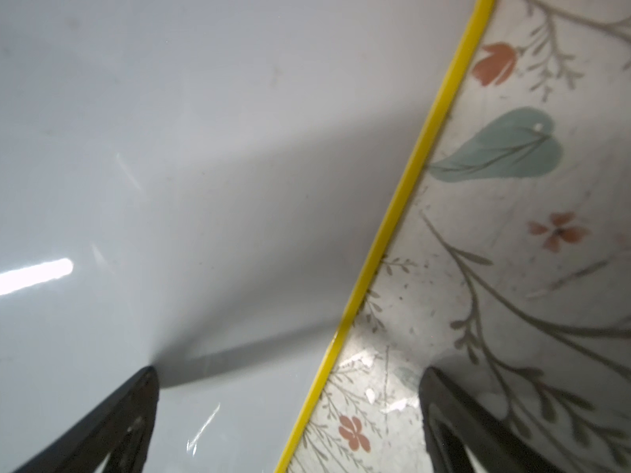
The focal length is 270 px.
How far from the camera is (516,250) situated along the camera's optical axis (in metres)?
0.085

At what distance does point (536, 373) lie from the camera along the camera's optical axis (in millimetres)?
84

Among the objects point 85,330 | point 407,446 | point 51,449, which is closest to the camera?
point 51,449

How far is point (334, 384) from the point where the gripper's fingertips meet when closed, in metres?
0.032

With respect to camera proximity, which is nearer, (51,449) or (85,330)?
(51,449)

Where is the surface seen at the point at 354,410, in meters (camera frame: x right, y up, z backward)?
(0.016, -0.069, -0.116)

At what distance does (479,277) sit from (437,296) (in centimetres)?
1.4

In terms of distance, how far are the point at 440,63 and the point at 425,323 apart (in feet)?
0.274

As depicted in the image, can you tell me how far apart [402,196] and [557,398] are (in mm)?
70

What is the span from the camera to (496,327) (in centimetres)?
8.9

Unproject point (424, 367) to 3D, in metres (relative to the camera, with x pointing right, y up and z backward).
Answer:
(0.039, -0.044, -0.101)

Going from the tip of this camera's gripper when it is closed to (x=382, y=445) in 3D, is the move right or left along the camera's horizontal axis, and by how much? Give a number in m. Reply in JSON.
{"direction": "right", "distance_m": 0.034}

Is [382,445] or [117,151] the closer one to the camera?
[117,151]

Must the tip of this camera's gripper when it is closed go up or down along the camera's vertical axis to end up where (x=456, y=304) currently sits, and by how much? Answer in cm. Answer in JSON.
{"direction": "up", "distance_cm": 2.8}

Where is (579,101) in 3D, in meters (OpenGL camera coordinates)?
(0.070, 0.033, -0.077)

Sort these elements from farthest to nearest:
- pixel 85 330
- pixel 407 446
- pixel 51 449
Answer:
pixel 407 446, pixel 85 330, pixel 51 449

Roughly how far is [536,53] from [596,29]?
0.011 m

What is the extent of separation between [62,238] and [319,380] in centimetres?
11.1

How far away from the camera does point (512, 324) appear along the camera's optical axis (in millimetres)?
87

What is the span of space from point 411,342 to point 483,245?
0.133 feet

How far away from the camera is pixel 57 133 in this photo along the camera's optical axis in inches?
2.53

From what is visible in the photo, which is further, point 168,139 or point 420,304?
point 420,304

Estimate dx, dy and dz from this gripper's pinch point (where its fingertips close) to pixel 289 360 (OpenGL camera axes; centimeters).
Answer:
(-0.4, -0.4, -2.6)

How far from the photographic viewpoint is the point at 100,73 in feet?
0.204

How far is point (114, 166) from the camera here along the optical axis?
0.068 meters

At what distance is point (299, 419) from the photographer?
5.18 inches

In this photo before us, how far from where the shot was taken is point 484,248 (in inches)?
3.52
